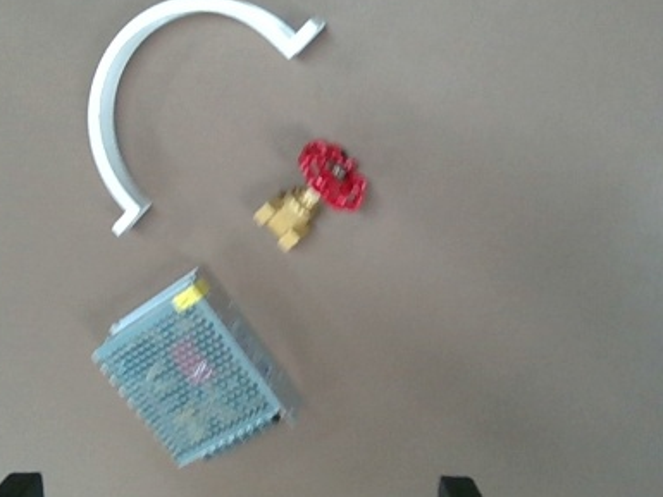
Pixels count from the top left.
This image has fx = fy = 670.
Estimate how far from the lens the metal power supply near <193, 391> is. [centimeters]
48.0 cm
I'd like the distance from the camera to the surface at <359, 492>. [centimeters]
52.3 cm
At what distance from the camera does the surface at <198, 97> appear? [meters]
0.455 m
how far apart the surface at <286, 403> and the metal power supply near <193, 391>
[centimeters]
6.9 cm
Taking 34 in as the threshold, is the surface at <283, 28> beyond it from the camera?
No
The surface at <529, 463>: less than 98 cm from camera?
Yes
